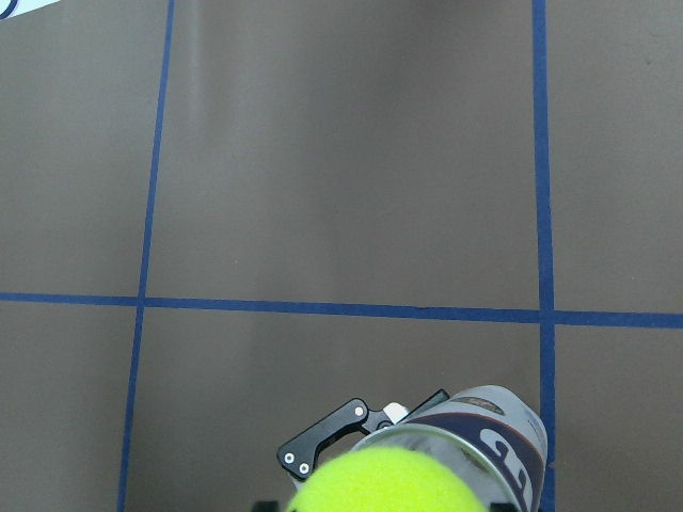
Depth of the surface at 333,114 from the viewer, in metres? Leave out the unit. 0.463
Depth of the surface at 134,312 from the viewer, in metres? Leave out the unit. 0.531
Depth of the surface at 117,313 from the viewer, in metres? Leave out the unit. 0.541
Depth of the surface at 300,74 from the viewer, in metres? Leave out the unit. 0.485
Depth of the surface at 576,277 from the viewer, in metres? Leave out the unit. 0.359
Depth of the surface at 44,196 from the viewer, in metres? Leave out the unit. 0.620
